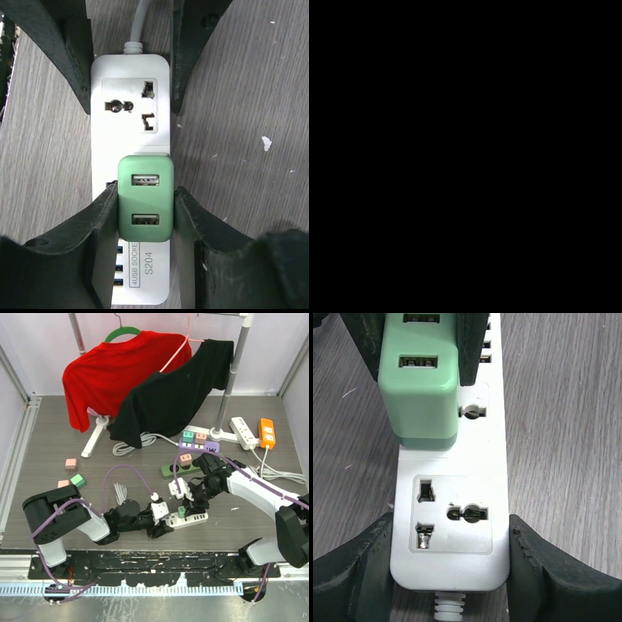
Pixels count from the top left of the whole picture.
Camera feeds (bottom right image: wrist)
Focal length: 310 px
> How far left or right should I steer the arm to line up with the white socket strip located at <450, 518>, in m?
Looks like 0.001 m to the right.
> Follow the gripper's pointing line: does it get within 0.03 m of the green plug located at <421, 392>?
No.
